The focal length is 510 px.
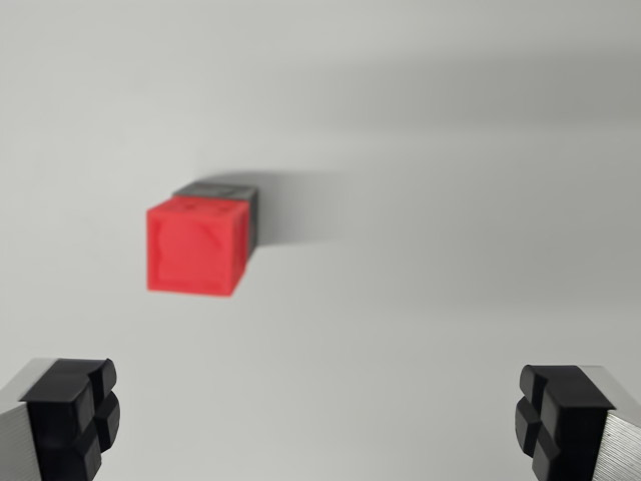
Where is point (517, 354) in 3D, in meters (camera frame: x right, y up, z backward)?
(0.166, -0.098, -0.447)

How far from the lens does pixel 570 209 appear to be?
16.26 inches

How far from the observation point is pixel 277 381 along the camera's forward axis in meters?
0.463

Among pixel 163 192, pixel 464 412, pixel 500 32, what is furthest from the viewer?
pixel 464 412

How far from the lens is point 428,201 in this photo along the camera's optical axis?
1.364ft

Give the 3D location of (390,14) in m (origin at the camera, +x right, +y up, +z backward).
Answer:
(0.046, 0.170, -0.380)

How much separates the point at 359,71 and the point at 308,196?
105mm

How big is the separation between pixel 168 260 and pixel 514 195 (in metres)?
0.271

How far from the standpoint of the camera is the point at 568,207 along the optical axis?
41.2 centimetres

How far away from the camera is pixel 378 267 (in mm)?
432

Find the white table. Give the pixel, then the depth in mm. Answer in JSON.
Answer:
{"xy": [451, 281], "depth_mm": 432}

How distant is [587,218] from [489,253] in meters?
0.081

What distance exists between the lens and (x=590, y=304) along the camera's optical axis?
432 mm

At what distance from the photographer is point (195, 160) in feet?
1.358

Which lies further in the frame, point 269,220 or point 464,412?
point 464,412

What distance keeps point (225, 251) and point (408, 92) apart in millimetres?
190

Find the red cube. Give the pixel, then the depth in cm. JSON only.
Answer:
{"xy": [196, 247], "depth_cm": 32.4}

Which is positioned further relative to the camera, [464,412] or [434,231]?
[464,412]

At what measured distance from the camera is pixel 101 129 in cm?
41.0

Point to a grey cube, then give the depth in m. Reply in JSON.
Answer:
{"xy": [228, 196], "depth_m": 0.376}
